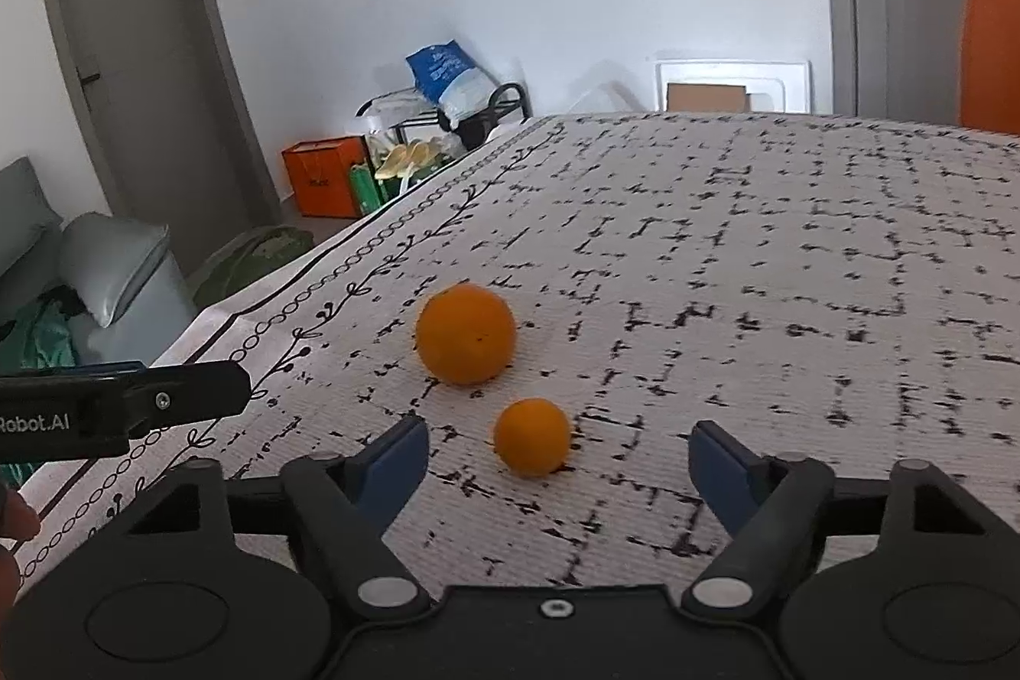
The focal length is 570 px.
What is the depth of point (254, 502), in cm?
7.8
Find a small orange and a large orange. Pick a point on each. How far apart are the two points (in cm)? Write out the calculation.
Small orange: at (532, 437), depth ≈ 17.3 cm
Large orange: at (466, 332), depth ≈ 21.1 cm
Offset across the image ≈ 4.0 cm
Depth offset = 21.1 − 17.3 = 3.8 cm
Straight-line distance = √(offset across the image² + depth offset²) = √(4.0² + 3.8²) = 5.5 cm
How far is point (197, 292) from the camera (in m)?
2.131
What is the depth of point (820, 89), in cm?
144.4
